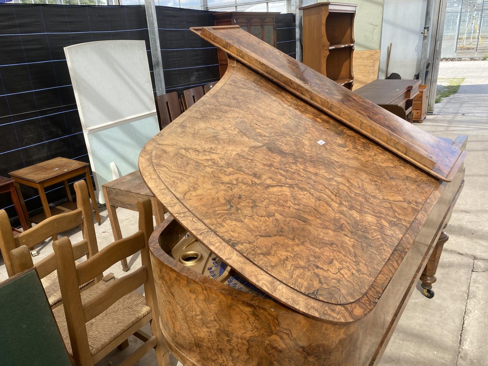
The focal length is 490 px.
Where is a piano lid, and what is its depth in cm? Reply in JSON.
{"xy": [295, 181], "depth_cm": 207.9}
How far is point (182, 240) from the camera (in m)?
2.467
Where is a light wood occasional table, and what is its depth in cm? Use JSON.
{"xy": [128, 200], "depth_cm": 331.7}
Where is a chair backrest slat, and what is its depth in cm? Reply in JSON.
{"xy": [110, 256], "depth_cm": 221.4}
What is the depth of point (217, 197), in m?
1.938
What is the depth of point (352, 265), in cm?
184.2
